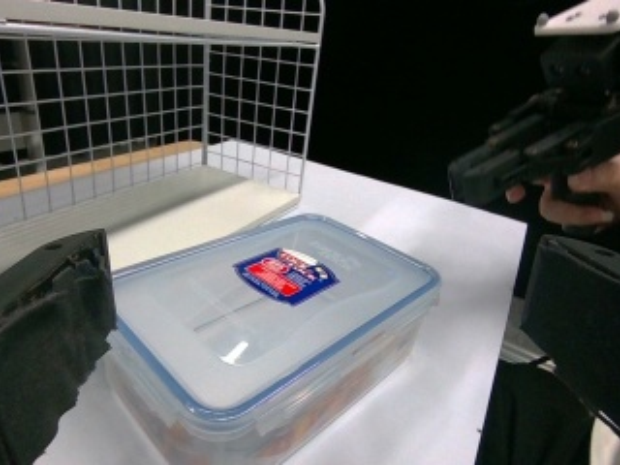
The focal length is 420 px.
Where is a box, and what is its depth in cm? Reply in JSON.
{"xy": [272, 314], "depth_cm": 21.5}
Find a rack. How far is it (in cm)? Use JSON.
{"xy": [132, 165], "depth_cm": 57.5}
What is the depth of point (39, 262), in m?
0.072
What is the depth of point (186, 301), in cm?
21.8
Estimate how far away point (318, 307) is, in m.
0.227
